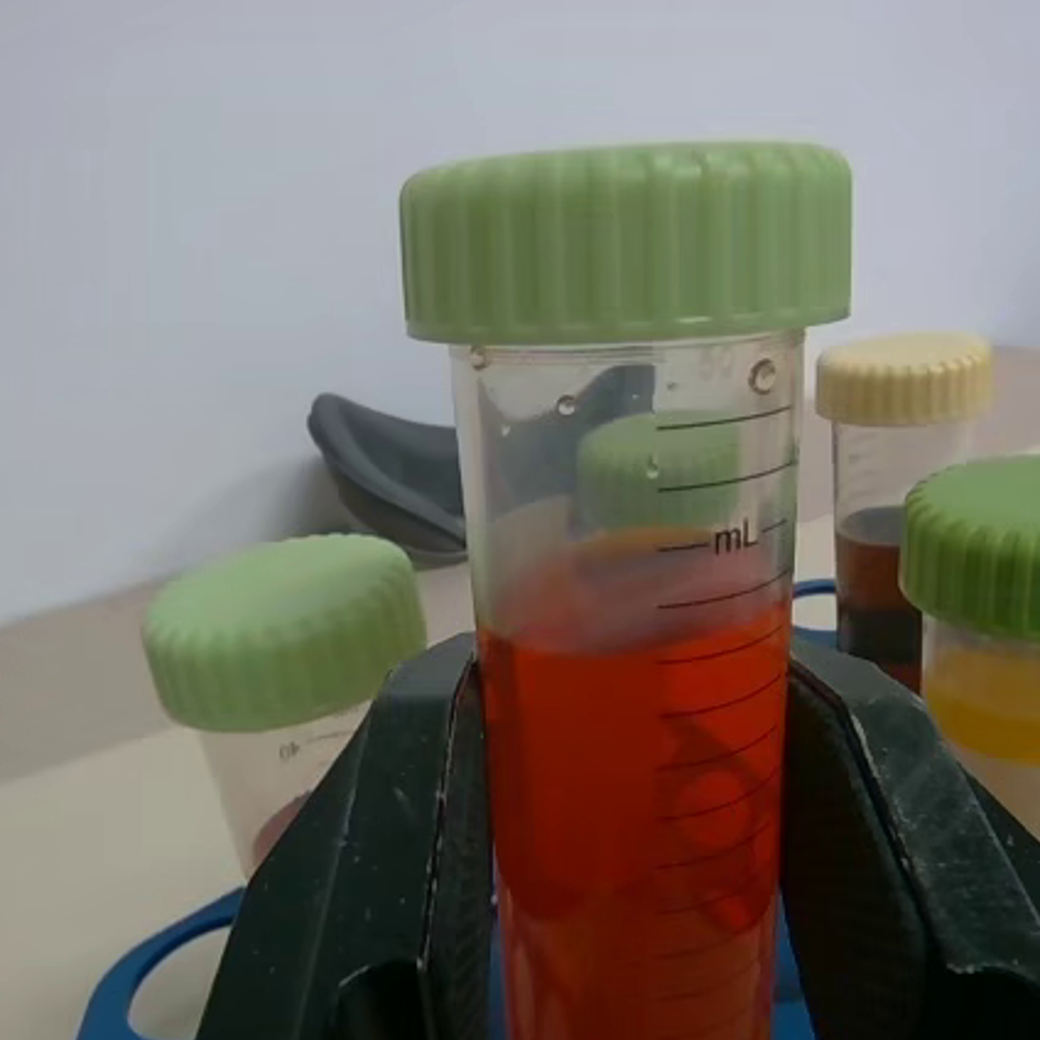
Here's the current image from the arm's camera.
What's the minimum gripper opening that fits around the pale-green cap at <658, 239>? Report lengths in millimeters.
Just about 13 mm.

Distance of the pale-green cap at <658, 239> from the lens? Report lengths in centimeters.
Around 6.5 cm.

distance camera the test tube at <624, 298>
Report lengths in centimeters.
About 6.6 cm.

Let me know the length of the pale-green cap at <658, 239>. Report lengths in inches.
Estimated 1.4 in.

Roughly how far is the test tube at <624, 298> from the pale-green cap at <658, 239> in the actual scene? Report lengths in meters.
Just about 0.004 m.

